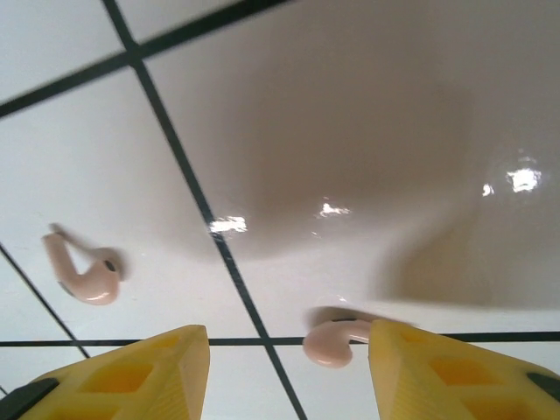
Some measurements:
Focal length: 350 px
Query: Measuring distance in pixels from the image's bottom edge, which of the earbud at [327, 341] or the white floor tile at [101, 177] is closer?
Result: the earbud
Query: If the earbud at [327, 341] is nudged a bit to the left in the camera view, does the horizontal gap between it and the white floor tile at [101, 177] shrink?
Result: yes
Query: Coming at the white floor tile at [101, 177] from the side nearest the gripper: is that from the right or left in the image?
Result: right
